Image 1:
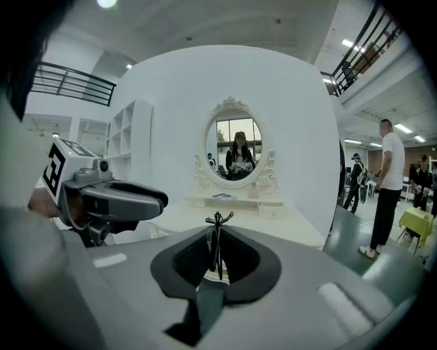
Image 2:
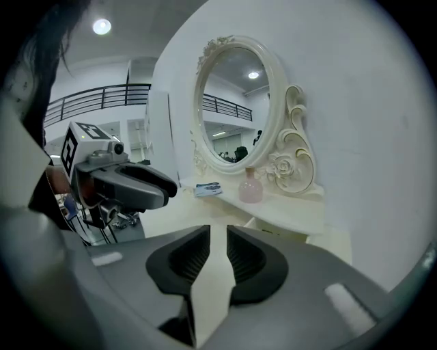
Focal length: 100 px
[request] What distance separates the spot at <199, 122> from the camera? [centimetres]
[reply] Roughly 59.5 centimetres.
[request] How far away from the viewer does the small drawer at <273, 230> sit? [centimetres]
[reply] Roughly 20.7 centimetres.
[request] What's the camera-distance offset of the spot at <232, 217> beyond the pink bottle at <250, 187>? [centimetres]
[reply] Roughly 8.0 centimetres.
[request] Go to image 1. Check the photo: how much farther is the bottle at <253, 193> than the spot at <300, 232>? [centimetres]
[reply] Roughly 28.0 centimetres.
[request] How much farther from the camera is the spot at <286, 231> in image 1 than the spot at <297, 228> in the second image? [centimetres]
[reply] 23.6 centimetres.
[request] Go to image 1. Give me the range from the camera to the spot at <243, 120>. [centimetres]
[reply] Roughly 74.3 centimetres.
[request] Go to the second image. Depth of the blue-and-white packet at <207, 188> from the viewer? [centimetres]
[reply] Roughly 44.5 centimetres.
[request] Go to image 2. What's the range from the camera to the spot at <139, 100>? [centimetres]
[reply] Roughly 239.8 centimetres.
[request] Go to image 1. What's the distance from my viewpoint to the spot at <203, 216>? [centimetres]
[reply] Roughly 61.3 centimetres.
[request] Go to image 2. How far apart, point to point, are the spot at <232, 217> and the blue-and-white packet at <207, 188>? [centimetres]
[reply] Roughly 16.0 centimetres.
